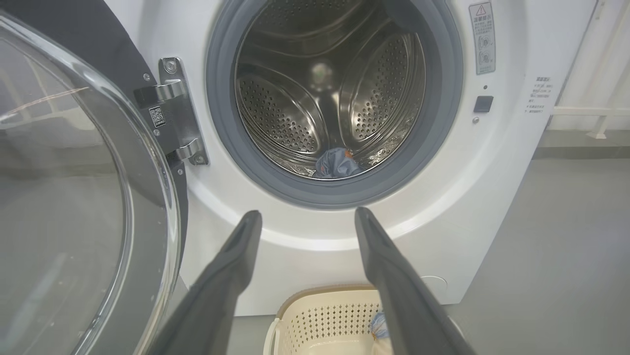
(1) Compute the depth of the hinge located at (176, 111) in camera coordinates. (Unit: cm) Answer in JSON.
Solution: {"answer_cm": 29.0}
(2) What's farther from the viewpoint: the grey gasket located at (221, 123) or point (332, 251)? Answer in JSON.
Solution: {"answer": "point (332, 251)"}
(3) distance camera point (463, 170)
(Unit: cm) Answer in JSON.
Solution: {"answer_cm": 36.6}
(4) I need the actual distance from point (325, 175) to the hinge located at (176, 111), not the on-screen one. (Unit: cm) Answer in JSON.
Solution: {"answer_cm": 24.0}
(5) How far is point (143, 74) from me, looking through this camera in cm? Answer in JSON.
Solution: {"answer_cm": 24.0}
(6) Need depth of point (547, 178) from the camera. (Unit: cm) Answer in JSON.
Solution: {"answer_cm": 99.6}
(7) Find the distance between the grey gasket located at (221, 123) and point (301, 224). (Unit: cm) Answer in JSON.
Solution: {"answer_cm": 20.7}
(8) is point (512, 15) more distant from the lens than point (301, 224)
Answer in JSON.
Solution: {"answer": false}
